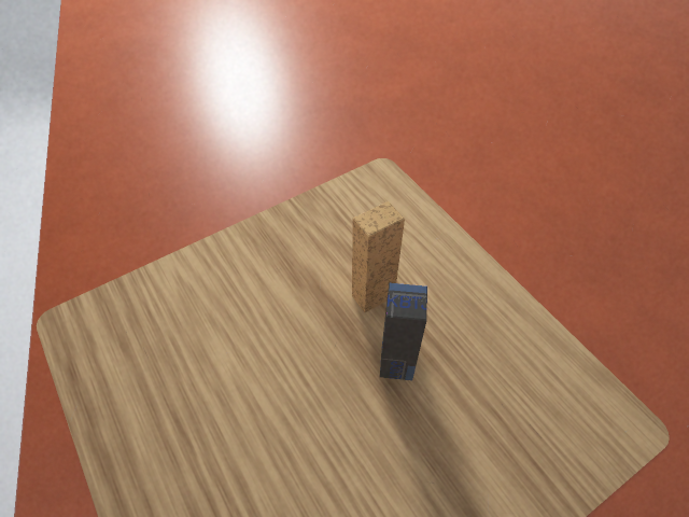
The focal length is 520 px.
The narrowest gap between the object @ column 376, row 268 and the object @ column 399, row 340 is 3.3 cm.
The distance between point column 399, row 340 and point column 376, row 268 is 6.4 cm.
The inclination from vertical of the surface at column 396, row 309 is 90 deg.
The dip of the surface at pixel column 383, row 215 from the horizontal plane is 0 deg.
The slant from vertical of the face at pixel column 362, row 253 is 0 deg.
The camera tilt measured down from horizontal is 53 deg.
